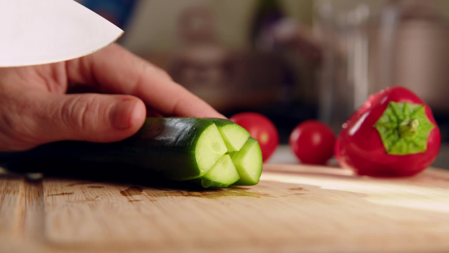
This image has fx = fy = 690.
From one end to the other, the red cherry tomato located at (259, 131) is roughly 3.4 centimetres.
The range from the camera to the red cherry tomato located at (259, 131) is 47.0 centimetres.
